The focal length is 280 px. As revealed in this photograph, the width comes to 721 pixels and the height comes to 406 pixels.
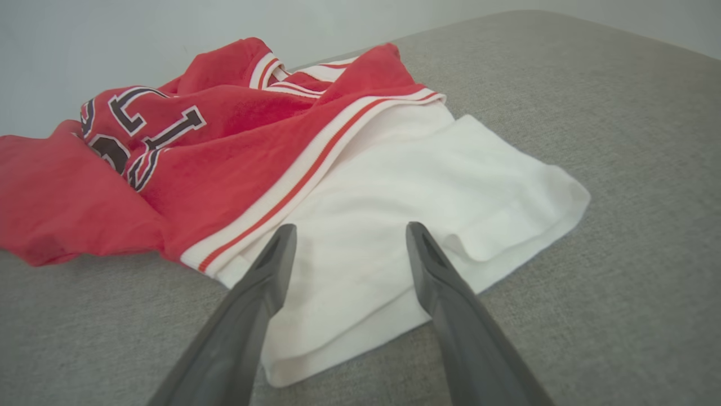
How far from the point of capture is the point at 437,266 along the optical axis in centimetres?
8.8

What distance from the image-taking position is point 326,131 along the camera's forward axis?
152mm

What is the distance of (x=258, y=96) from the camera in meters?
0.18

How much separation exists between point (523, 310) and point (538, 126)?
111 mm

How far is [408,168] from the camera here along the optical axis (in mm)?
143

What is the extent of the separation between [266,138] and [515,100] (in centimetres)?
15.5

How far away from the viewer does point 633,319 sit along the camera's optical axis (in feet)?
0.29

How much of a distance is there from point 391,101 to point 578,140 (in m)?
0.10

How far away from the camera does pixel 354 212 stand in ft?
0.44

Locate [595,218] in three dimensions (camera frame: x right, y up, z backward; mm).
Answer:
(96, 3, -112)

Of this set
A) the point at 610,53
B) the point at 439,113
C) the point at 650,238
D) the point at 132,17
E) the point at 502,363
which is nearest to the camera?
the point at 502,363

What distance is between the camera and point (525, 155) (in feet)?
0.44

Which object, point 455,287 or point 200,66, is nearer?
point 455,287

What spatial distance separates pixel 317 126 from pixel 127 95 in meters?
0.14

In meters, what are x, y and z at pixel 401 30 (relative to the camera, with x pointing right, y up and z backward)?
(0.068, 0.339, -0.475)

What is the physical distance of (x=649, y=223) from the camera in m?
0.11

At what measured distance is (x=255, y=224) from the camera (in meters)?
0.14

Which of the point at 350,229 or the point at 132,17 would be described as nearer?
the point at 350,229

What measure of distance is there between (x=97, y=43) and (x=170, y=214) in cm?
50.7

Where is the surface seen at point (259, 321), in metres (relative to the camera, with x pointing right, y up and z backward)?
(-0.029, -0.027, -0.077)

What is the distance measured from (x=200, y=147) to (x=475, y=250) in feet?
0.52

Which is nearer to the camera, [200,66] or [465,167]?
[465,167]

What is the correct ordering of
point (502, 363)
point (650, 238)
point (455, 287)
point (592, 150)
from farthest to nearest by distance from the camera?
point (592, 150)
point (650, 238)
point (455, 287)
point (502, 363)
